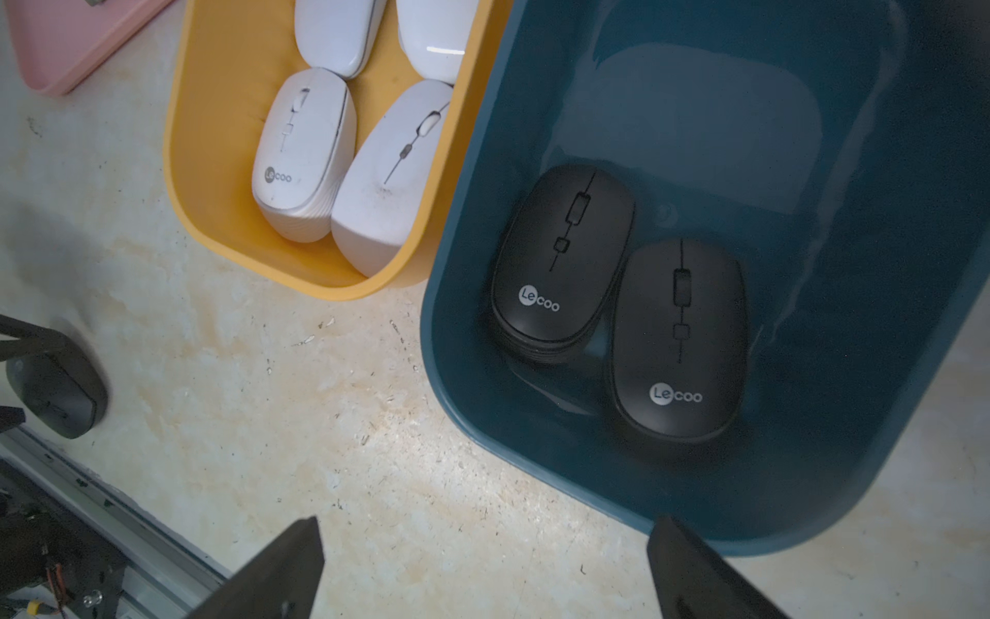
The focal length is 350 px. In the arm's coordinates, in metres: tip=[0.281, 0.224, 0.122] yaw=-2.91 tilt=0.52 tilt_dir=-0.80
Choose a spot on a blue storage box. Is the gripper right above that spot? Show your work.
Blue storage box: at (445, 342)
Where the gripper would land: (522, 461)
Offset right in the image ≈ -0.035 m
Offset up in the image ≈ 0.042 m
Image right, in the arm's axes = (cos(yaw), sin(yaw)) = (cos(-2.91), sin(-2.91)) = (-0.973, -0.230)
Image up, in the arm's axes = (-sin(yaw), cos(yaw)) = (0.230, -0.973)
Move = offset right * image right + offset up * image up = -0.035 * (-0.973, -0.230) + 0.042 * (0.230, -0.973) = (0.044, -0.033) m
New position = tip + move = (0.281, 0.224) + (0.044, -0.033) = (0.325, 0.191) m
Distance to move = sqrt(0.044^2 + (-0.033)^2) = 0.055 m
Lined up (within 0.02 m)? 0.055 >= 0.02, so no
